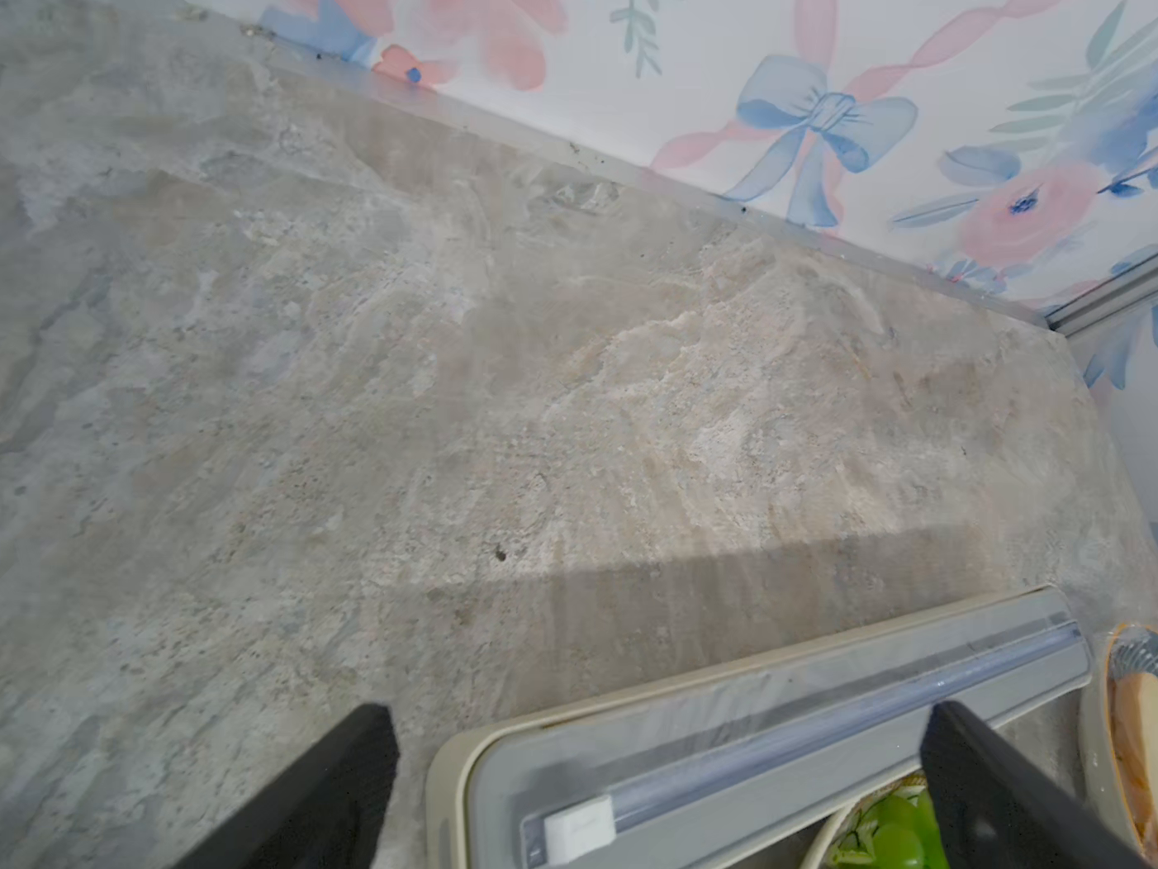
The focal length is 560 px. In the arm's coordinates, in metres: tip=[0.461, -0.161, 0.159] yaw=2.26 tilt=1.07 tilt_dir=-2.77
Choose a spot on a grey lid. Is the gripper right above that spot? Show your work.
Grey lid: at (698, 728)
Where the gripper would land: (518, 733)
Error right in the image ≈ 0.060 m
Error up in the image ≈ 0.002 m
Image right, in the arm's axes = (cos(yaw), sin(yaw)) = (cos(2.26), sin(2.26)) = (-0.636, 0.772)
Image up, in the arm's axes = (-sin(yaw), cos(yaw)) = (-0.772, -0.636)
Move = error right × image right + error up × image up = 0.060 × (-0.636, 0.772) + 0.002 × (-0.772, -0.636) = (-0.040, 0.045) m
New position = tip + move = (0.461, -0.161) + (-0.040, 0.045) = (0.421, -0.116) m
Distance to move = √((-0.040)² + 0.045²) = 0.060 m
Lined up (within 0.02 m)? 0.060 ≥ 0.02, so no
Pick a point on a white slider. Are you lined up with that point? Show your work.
White slider: at (577, 833)
Where the gripper would land: (518, 733)
Error right in the image ≈ 0.017 m
Error up in the image ≈ -0.022 m
Image right, in the arm's axes = (cos(yaw), sin(yaw)) = (cos(2.26), sin(2.26)) = (-0.636, 0.772)
Image up, in the arm's axes = (-sin(yaw), cos(yaw)) = (-0.772, -0.636)
Move = error right × image right + error up × image up = 0.017 × (-0.636, 0.772) + (-0.022) × (-0.772, -0.636) = (0.006, 0.027) m
New position = tip + move = (0.461, -0.161) + (0.006, 0.027) = (0.467, -0.134) m
Distance to move = √(0.006² + 0.027²) = 0.028 m
Lined up (within 0.02 m)? 0.028 ≥ 0.02, so no
